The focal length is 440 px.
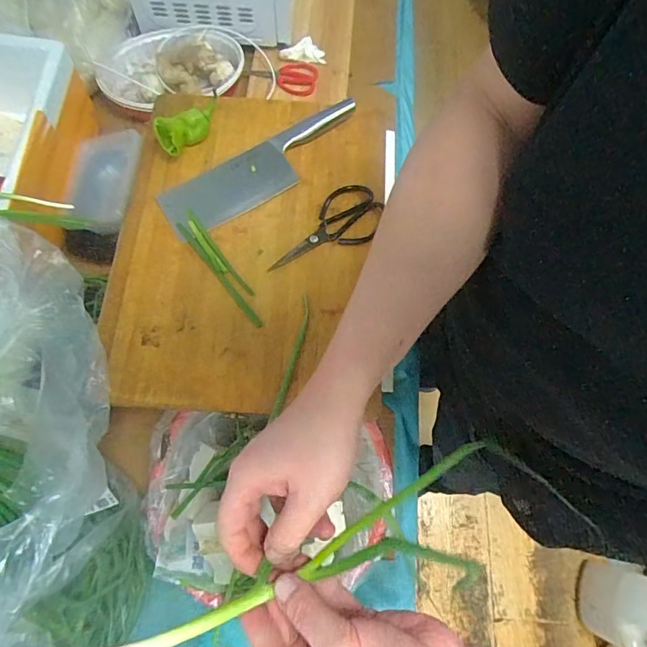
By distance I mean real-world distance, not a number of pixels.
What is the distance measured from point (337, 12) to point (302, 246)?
2.495 feet

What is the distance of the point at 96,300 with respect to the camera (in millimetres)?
689

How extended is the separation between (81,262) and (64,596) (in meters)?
0.469

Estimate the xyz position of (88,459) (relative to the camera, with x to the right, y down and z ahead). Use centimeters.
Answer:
(-22.9, 13.3, 43.1)

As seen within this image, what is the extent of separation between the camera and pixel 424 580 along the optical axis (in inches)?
49.58

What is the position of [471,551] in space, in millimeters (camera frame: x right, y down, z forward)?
(442, 680, 1316)

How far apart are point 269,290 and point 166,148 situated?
0.246 meters

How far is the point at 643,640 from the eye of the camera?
1.048 meters

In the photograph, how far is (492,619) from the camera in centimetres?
125.1

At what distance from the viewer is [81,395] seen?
0.490 m

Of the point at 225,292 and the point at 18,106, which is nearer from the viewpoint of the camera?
the point at 225,292

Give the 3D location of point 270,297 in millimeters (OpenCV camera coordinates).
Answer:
(-66, -32, 554)

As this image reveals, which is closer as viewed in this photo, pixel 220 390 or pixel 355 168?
pixel 220 390

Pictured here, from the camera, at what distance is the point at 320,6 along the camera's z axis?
3.156 feet

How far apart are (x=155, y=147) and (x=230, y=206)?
0.473 ft

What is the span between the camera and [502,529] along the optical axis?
1.332 metres

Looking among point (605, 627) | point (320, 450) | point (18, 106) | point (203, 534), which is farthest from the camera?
point (605, 627)

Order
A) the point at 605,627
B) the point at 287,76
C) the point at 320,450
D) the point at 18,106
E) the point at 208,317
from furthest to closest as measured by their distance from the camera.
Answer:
the point at 605,627, the point at 287,76, the point at 18,106, the point at 208,317, the point at 320,450

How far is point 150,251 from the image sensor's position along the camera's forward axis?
576 mm

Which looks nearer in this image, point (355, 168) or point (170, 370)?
point (170, 370)

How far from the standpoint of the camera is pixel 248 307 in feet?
1.811

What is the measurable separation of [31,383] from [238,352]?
28.3cm

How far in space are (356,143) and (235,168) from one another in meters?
0.179
